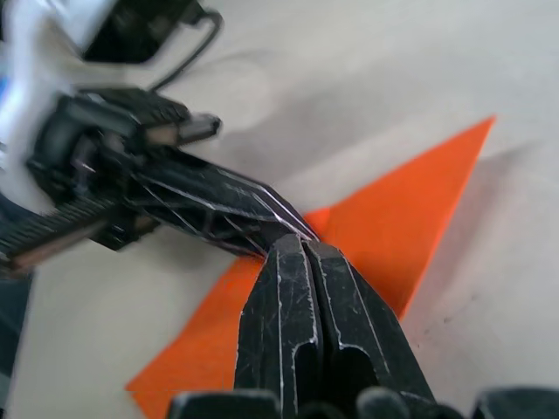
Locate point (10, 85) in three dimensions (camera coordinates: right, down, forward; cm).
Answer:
(-9.2, -4.2, 11.6)

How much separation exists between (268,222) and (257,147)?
0.08 metres

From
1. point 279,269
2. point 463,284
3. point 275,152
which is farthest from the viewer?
point 275,152

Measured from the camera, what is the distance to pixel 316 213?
0.448 feet

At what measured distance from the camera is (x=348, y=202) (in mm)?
132

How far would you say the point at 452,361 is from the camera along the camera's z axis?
0.09 meters

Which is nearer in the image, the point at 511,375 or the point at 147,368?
the point at 511,375

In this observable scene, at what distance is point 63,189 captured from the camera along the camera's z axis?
0.12 metres

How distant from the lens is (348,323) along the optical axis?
61 millimetres

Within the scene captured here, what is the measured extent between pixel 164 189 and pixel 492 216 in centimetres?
10.6

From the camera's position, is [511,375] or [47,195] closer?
[511,375]

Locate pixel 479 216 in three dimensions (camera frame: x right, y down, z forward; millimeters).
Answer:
(61, 3, 104)

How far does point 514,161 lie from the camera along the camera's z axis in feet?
0.36

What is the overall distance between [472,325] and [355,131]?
3.79 inches

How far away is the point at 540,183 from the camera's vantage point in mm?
105

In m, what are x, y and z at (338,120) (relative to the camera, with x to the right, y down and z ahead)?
(0.029, -0.044, 0.170)

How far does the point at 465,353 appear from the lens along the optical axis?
89 mm

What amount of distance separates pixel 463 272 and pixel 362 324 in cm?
5.4

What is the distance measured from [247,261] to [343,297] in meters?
0.08

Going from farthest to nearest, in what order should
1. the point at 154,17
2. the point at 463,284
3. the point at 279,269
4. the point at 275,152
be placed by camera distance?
1. the point at 275,152
2. the point at 154,17
3. the point at 463,284
4. the point at 279,269

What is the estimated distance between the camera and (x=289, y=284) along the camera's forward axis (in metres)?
0.07
